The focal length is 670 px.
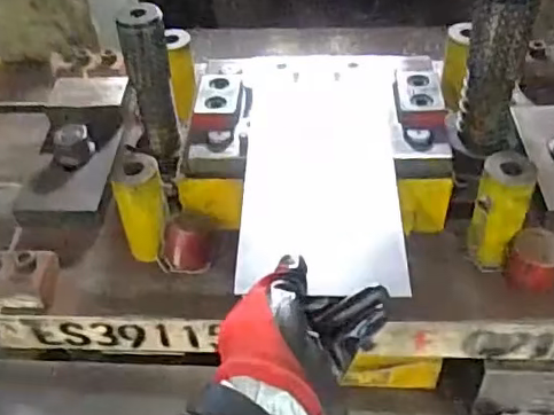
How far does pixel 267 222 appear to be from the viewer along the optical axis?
1.667 feet

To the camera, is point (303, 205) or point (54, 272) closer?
point (303, 205)

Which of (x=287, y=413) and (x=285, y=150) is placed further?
(x=285, y=150)

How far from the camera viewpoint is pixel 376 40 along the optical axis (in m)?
1.537

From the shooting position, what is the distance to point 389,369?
0.624 m

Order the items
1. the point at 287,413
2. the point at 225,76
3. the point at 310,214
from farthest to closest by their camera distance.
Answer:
the point at 225,76 > the point at 310,214 > the point at 287,413

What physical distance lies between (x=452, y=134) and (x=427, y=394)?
0.808ft

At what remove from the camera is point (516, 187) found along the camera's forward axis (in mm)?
522

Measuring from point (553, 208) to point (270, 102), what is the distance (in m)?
0.268

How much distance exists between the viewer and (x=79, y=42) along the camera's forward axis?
105.6cm

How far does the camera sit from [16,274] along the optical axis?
0.555 metres

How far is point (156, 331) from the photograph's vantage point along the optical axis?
0.573 meters

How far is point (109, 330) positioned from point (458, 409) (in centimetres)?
32.9

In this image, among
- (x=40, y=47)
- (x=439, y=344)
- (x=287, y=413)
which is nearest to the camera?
(x=287, y=413)

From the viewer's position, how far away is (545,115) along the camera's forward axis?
0.679 metres

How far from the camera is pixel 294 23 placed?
109.06 inches

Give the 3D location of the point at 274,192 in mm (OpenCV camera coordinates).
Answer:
(-2, -13, 534)

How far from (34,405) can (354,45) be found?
3.874 ft

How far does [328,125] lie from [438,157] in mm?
101

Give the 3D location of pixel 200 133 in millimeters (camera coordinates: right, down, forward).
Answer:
(-68, -66, 590)

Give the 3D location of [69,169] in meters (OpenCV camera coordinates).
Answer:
(-0.207, -0.038, 0.657)

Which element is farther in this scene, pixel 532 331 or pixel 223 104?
pixel 223 104

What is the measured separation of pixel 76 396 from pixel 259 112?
0.296 m
